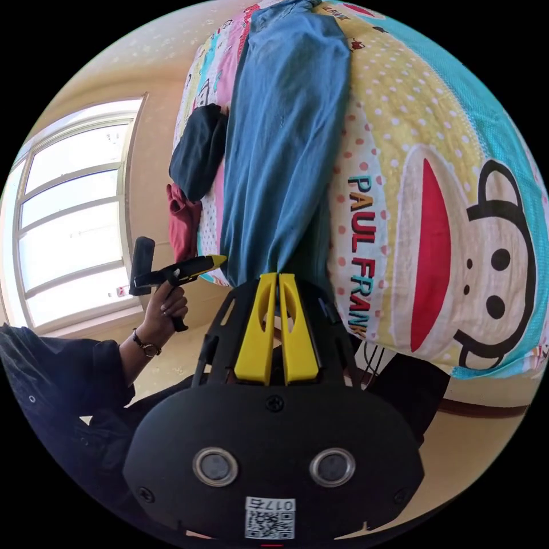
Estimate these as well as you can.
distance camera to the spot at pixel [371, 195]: 10.6 centimetres.
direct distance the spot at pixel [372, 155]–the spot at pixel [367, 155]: 0.4 centimetres.
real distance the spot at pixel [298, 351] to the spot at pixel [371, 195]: 12.9 centimetres.
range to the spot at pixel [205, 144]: 25.4 centimetres.
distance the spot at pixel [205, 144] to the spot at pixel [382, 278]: 39.9 centimetres.
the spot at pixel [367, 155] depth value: 9.8 centimetres.
